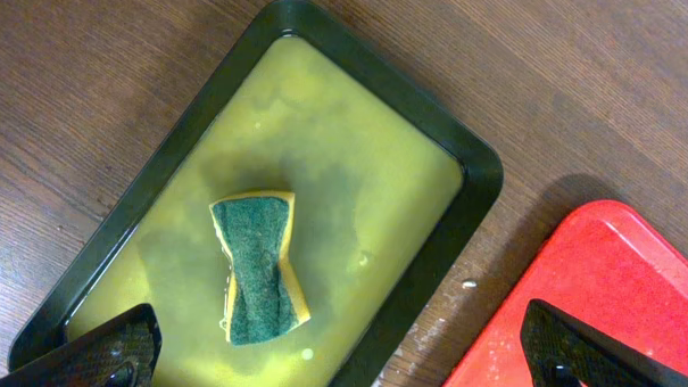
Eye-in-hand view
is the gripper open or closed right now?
the gripper is open, with its two fingers far apart.
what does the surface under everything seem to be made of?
it looks like dark brown wood, or something with a wood-grain finish.
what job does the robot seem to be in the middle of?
probably picking up a sponge
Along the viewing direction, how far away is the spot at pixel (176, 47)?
The depth is 246 mm.
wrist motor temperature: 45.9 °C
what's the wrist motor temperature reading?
45.9 °C
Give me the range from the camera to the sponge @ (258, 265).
Around 229 mm.
